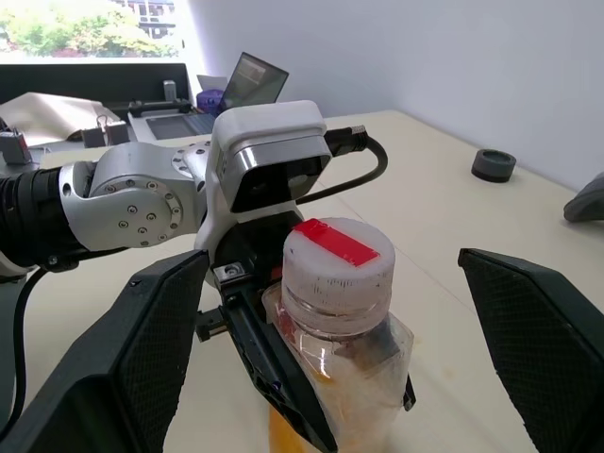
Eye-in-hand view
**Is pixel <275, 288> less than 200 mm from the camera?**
Yes

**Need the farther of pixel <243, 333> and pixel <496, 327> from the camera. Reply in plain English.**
I think pixel <243, 333>.

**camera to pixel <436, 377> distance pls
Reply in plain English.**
It's 300 mm away.

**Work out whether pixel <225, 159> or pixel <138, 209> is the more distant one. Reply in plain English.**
Pixel <138, 209>.

